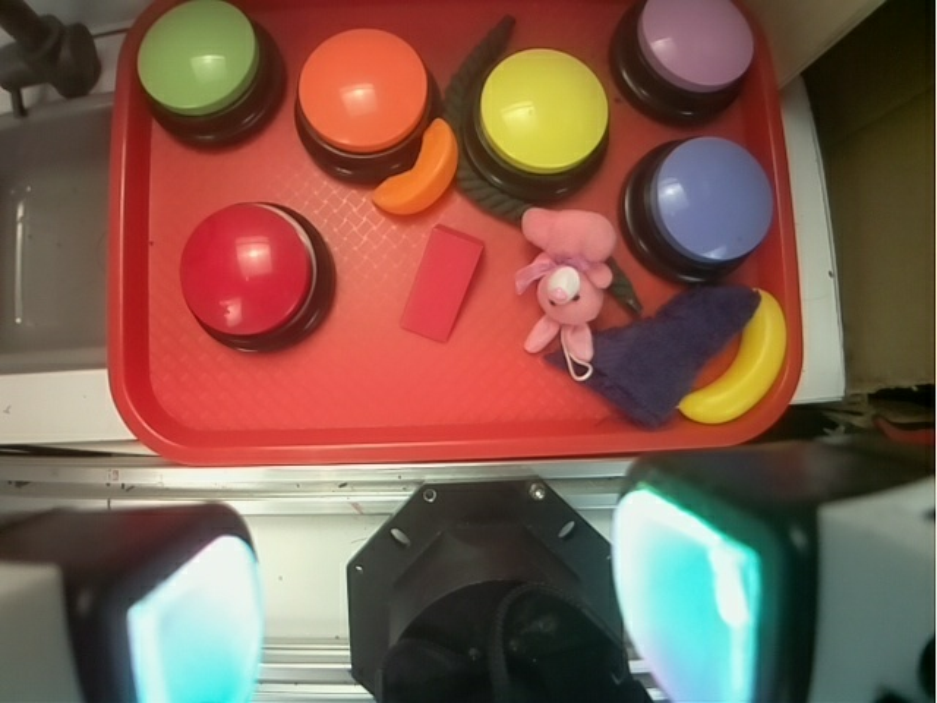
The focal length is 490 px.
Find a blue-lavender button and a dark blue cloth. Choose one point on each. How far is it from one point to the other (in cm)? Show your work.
Blue-lavender button: pixel (710, 198), depth: about 26.0 cm
Dark blue cloth: pixel (666, 353), depth: about 27.2 cm
Offset in the image plane: about 8.8 cm
Depth offset = 27.2 - 26.0 = 1.2 cm
Straight-line distance = sqrt(offset in the image plane^2 + depth offset^2) = sqrt(8.8^2 + 1.2^2) = 8.9 cm
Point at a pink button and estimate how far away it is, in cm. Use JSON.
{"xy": [696, 44], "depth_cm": 26.2}
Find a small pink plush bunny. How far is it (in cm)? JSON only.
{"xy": [570, 280], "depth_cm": 25.0}
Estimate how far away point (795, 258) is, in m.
0.279
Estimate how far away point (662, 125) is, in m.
0.297
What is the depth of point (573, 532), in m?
0.265
